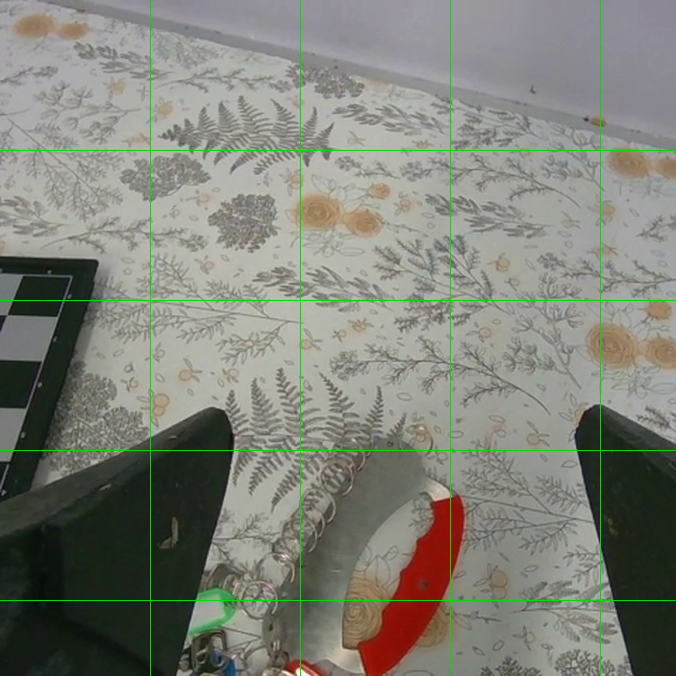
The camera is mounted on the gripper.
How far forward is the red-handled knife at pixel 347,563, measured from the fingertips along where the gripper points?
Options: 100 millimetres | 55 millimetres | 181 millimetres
55 millimetres
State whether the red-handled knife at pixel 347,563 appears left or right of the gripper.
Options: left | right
left
